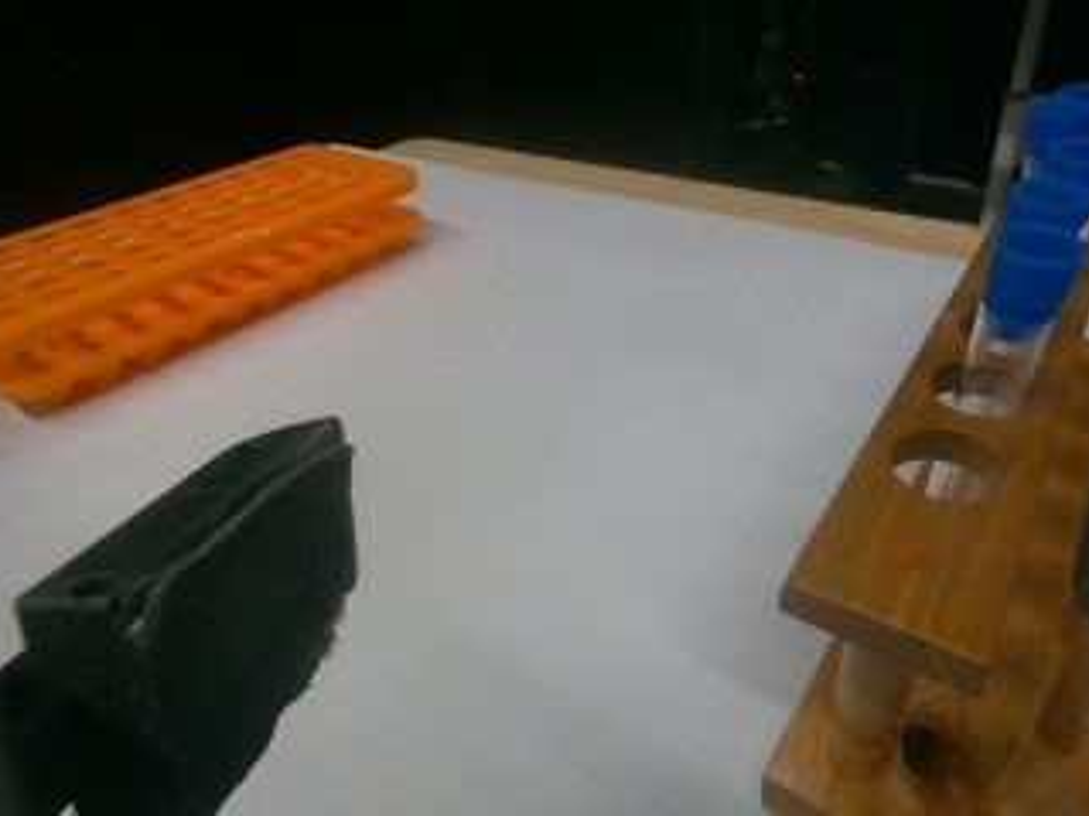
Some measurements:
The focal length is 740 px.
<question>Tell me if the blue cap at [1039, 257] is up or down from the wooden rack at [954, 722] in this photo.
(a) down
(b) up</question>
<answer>(b)</answer>
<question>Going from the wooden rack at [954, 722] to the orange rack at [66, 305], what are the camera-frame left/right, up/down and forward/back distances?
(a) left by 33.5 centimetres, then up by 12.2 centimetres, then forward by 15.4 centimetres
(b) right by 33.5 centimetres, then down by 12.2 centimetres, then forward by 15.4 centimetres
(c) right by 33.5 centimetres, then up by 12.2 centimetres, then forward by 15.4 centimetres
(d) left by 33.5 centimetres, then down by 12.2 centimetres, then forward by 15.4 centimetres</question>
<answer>(a)</answer>
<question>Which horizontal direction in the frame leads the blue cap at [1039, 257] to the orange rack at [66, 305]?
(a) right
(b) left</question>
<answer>(b)</answer>
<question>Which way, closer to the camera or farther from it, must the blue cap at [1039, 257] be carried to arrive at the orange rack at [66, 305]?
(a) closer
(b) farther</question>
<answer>(b)</answer>
